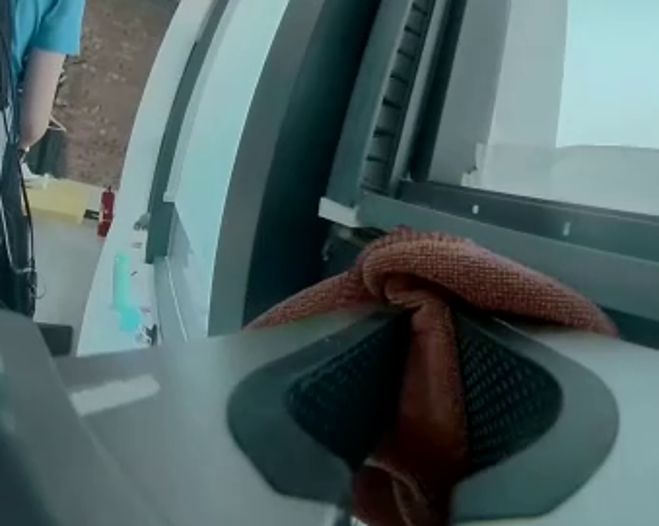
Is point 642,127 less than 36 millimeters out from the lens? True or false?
false

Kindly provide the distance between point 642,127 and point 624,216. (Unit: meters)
It comes to 0.076 meters.

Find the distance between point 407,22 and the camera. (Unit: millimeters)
Roughly 110 millimeters from the viewpoint.

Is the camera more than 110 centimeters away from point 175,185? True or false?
true

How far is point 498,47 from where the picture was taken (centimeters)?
Around 13.6 centimeters.

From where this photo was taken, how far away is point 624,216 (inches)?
I'd estimate 2.5 inches.

